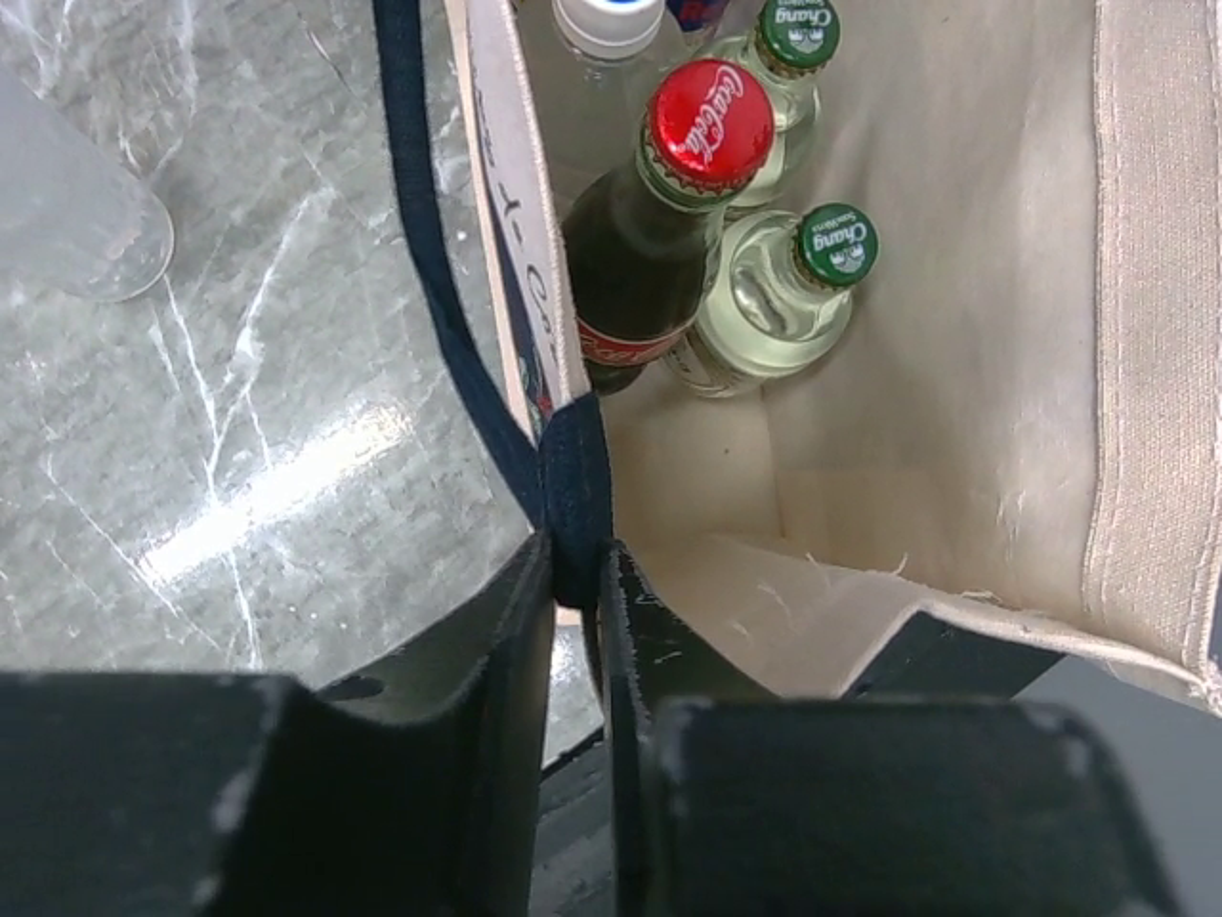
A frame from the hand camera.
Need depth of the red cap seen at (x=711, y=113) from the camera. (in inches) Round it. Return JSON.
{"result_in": 6}
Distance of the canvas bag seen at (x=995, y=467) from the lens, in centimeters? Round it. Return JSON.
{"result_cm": 22}
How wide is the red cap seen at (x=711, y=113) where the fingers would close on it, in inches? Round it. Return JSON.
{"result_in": 1}
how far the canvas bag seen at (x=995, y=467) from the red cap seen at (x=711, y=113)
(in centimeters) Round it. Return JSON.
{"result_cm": 14}
